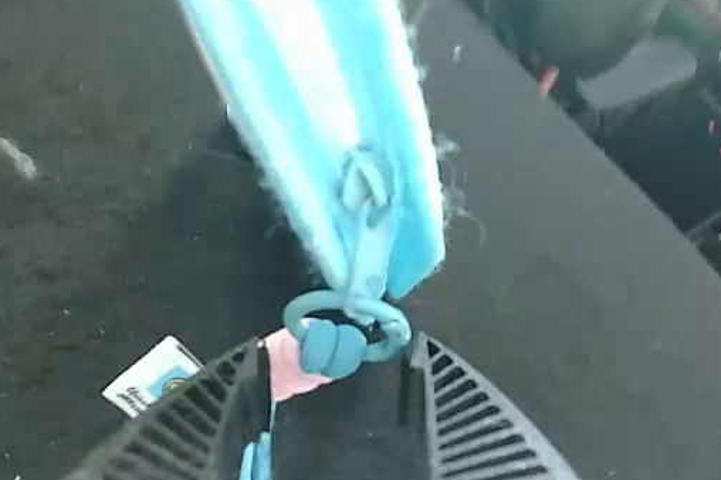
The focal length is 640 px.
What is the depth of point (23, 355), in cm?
21.5
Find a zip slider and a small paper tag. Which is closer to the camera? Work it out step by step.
Zip slider: pixel (365, 193), depth ≈ 12.3 cm
Small paper tag: pixel (152, 377), depth ≈ 22.8 cm
Comparison: 12.3 < 22.8
Answer: zip slider
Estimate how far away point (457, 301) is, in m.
0.303
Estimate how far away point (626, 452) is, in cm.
29.5
